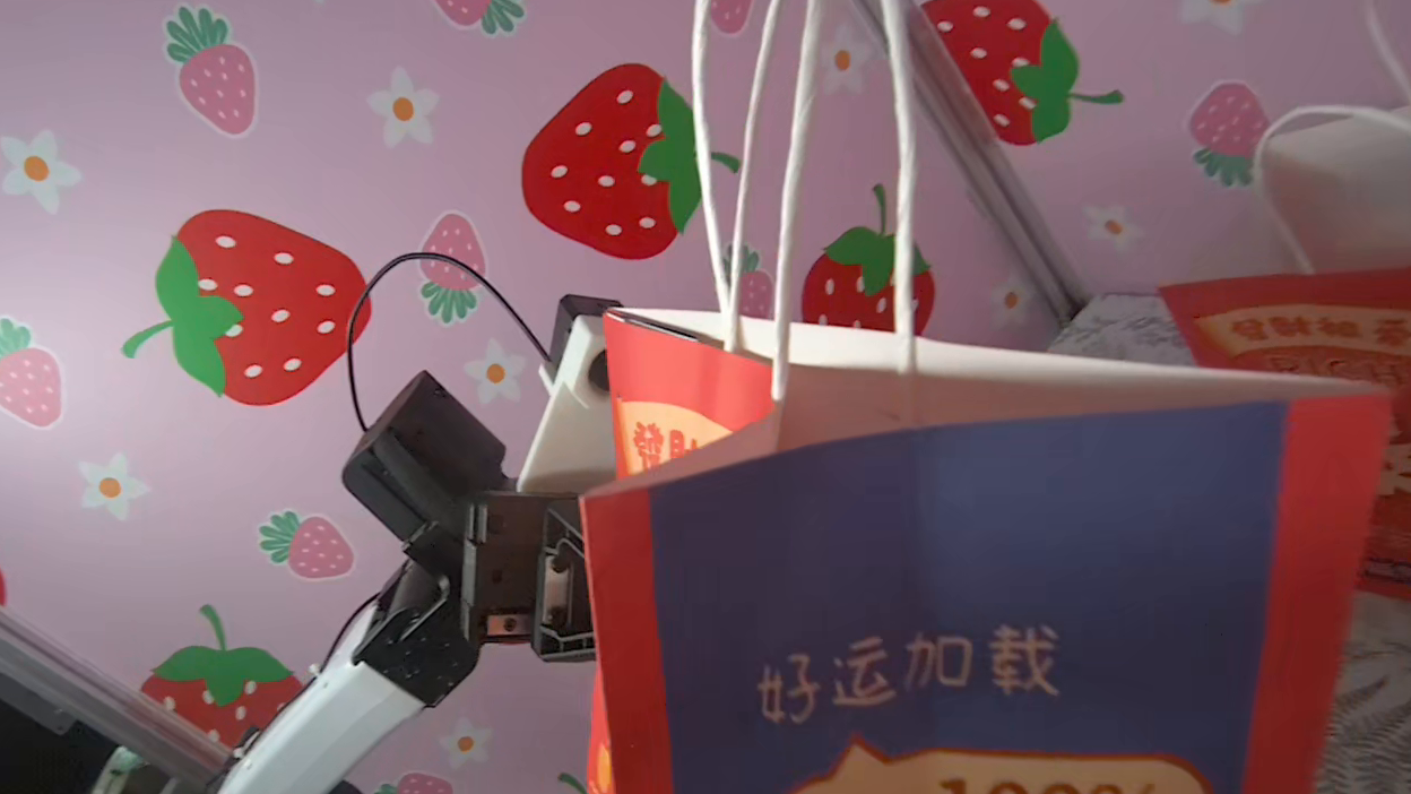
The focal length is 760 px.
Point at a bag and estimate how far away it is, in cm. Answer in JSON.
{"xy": [969, 598], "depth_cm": 11.7}
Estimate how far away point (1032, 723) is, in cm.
12.0
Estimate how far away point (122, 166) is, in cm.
66.9
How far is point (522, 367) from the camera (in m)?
0.798
